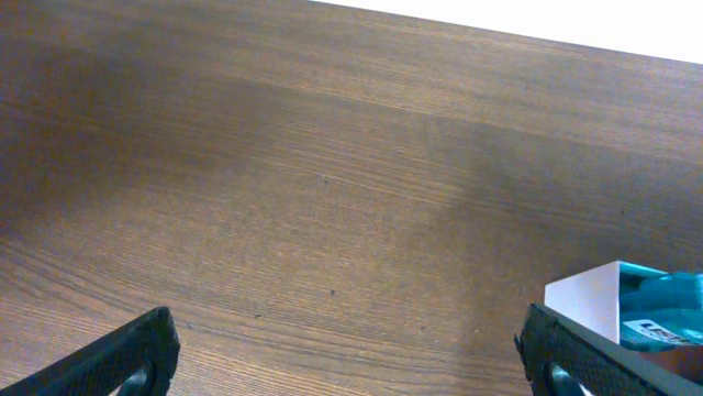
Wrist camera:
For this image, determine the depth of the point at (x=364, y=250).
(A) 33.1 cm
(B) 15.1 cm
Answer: A
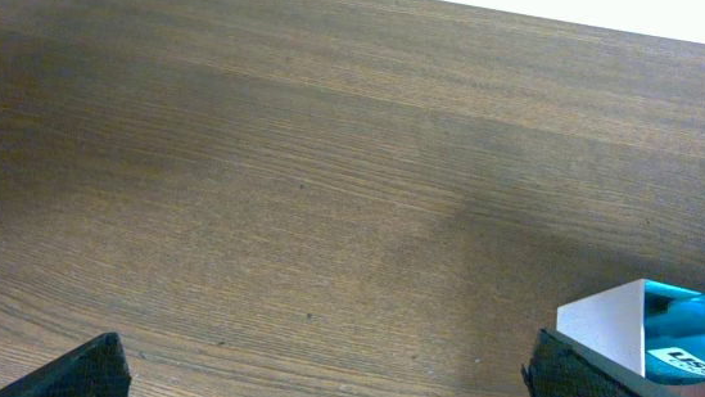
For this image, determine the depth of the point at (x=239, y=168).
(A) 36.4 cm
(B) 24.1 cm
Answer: A
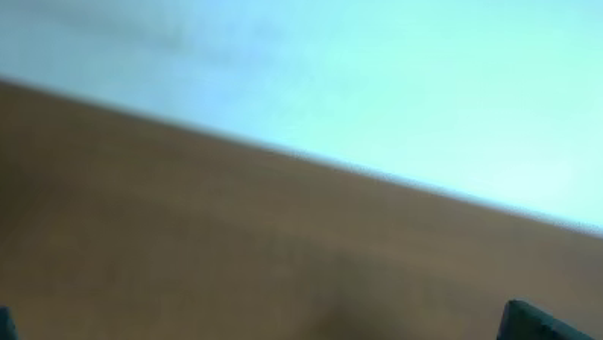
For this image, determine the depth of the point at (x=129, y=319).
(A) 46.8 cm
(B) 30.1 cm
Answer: A
